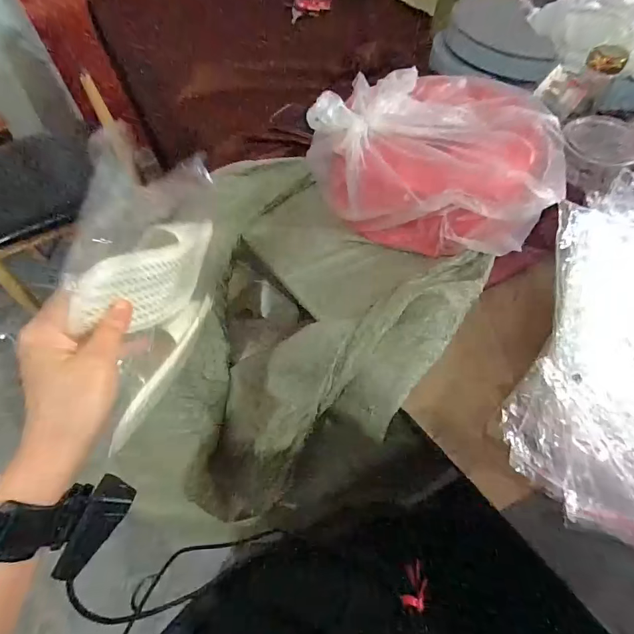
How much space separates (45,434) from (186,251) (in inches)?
7.36

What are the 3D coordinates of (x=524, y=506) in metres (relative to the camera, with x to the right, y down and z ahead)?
(0.210, 0.193, 0.381)

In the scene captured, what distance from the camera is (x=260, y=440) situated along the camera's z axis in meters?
0.620

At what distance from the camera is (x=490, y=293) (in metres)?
0.508

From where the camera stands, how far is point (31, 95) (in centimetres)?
142.9

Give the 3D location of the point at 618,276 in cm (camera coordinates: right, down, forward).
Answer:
(36.7, -4.9, 45.8)

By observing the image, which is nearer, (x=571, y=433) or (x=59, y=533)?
(x=59, y=533)

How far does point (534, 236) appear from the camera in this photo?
0.498 meters

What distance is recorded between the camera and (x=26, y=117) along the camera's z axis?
56.59 inches

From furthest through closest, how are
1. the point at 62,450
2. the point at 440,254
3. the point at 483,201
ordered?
1. the point at 440,254
2. the point at 483,201
3. the point at 62,450

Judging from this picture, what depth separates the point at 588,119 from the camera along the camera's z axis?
1.788ft

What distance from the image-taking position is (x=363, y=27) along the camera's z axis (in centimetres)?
94.3

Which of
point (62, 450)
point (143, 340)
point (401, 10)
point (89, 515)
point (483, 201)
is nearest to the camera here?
point (62, 450)

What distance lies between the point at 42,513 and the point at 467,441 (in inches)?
15.24

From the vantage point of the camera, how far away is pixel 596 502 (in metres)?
0.369

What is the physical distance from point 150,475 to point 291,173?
73.1 centimetres

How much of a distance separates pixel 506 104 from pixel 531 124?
0.060 metres

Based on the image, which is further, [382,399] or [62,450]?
[382,399]

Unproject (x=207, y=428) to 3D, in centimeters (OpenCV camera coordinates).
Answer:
(-18.8, 19.2, 64.6)

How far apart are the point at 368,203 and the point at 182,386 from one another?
0.458m

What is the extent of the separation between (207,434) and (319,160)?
478mm

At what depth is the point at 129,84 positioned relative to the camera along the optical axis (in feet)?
3.477

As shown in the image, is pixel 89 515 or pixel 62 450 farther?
pixel 89 515
